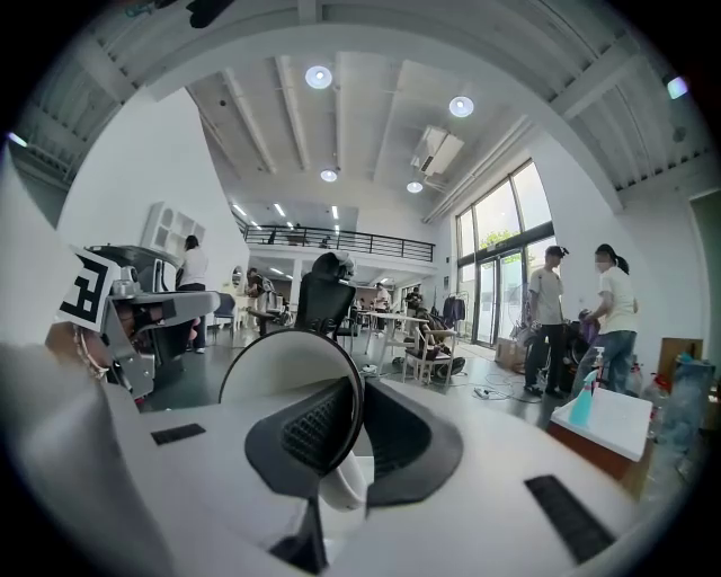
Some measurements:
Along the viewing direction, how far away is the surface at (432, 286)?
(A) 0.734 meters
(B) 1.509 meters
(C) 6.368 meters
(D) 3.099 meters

C

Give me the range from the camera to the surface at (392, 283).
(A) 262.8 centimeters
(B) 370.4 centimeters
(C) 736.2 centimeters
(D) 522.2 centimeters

C

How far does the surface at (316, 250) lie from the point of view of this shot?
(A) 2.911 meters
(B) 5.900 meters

B

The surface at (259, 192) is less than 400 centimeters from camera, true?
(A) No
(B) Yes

A

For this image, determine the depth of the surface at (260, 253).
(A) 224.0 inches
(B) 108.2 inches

A

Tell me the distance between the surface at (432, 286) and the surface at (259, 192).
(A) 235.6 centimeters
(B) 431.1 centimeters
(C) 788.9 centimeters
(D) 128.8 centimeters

C

